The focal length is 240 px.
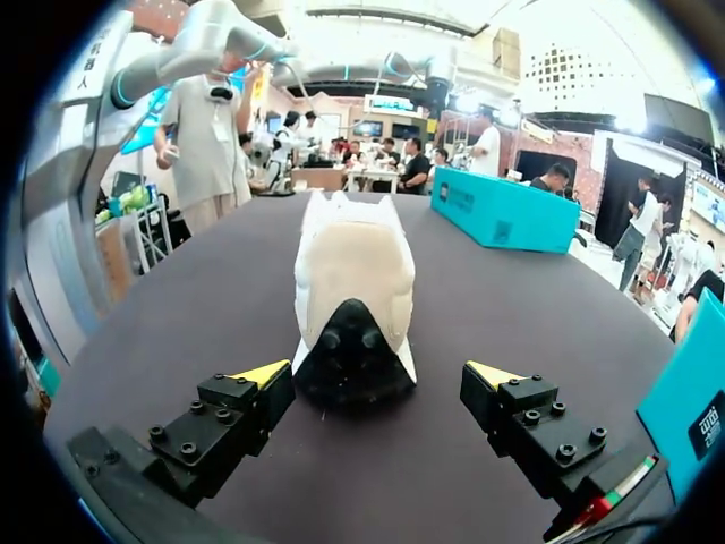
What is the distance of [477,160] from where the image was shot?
235.0 centimetres

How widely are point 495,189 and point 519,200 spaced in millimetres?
64

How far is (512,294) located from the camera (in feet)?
0.979

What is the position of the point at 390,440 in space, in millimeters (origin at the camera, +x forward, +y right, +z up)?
(128, 7, -103)

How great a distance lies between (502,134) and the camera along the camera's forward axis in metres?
4.911

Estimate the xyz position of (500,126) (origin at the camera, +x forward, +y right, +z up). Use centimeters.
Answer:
(482.8, 324.7, 408.8)

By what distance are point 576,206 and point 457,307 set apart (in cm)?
49.0

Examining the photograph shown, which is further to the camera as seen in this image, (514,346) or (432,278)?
(432,278)

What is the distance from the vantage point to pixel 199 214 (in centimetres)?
81.0

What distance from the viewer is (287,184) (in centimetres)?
292.2

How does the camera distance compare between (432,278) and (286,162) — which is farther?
(286,162)

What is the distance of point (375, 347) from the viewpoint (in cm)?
12.7

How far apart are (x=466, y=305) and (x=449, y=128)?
22.766 ft

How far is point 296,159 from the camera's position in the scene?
262.6cm

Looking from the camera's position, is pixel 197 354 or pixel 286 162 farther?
pixel 286 162

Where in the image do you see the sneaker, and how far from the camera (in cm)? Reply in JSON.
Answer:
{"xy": [351, 272], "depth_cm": 12.6}

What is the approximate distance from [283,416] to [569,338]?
12.06 inches

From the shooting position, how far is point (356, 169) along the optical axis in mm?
2515
